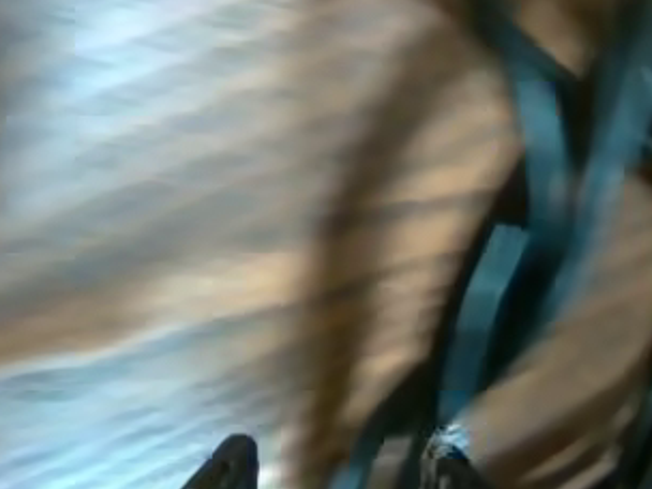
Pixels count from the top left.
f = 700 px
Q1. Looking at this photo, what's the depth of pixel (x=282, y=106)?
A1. 11.4 cm

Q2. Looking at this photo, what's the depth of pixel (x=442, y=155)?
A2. 13.3 cm

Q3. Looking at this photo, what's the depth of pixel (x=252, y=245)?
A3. 11.8 cm

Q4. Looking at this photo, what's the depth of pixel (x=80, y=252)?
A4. 10.5 cm

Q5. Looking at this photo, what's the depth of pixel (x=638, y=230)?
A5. 16.9 cm

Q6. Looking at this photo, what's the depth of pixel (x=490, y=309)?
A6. 14.8 cm

